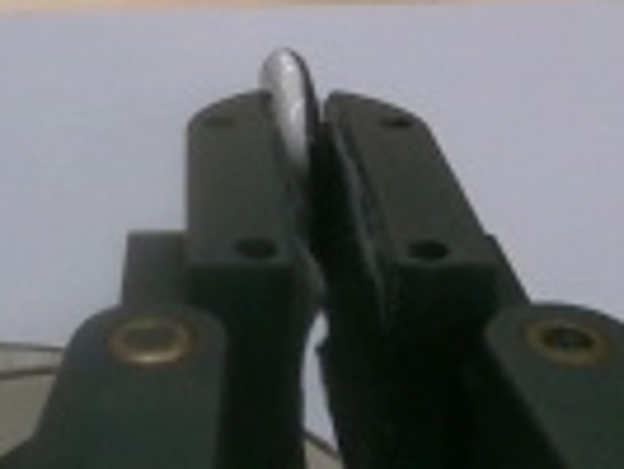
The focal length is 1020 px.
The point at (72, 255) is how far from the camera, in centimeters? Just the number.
29.8
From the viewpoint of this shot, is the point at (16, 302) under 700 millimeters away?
yep
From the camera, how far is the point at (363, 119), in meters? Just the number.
0.104
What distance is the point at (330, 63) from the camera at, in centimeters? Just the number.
42.1
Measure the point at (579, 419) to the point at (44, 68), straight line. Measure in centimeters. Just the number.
33.2
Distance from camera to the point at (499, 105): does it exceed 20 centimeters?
yep
